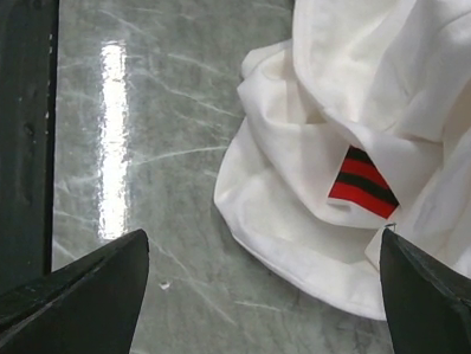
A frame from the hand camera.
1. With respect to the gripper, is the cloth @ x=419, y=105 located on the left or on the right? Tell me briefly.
Looks like right.
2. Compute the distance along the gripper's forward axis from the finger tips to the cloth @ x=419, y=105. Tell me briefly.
Roughly 10.0 cm.
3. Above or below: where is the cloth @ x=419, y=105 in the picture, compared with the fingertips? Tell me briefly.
The cloth @ x=419, y=105 appears above the fingertips in the picture.
